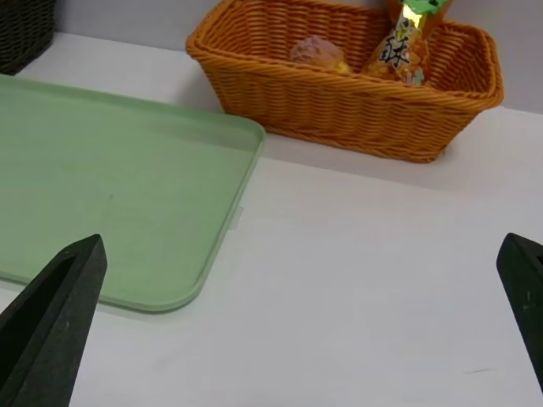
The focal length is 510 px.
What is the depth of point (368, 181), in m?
0.490
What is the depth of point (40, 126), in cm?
51.4
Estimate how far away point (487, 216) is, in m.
0.464
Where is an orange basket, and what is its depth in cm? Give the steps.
Location: (351, 110)
Edge pixels: (187, 51), (499, 102)
Size in pixels = sqrt((499 - 187)**2 + (102 - 51)**2) = 316 px
True size ~ 27.7 cm
Depth = focal length * true size / size in pixels = 510 * 27.7 / 316 = 44.7 cm
